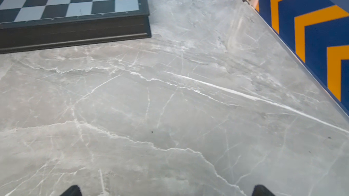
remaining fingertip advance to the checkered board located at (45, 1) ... 24.7 centimetres
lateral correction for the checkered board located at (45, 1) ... left
